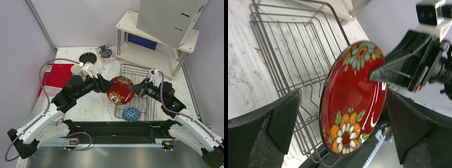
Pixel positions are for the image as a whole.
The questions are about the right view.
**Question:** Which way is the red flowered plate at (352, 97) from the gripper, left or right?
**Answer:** right

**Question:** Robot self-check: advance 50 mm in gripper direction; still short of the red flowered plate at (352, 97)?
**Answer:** nope

